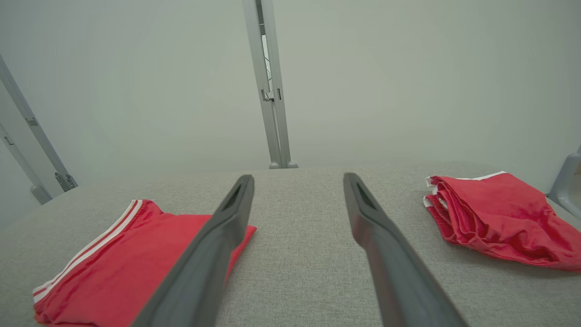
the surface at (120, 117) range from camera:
32.7 inches
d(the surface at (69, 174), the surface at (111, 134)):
15.2 inches
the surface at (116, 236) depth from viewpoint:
12.0 inches
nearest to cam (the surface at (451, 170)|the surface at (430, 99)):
The surface at (451, 170)
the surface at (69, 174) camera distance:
39.6 inches
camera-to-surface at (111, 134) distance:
34.3 inches
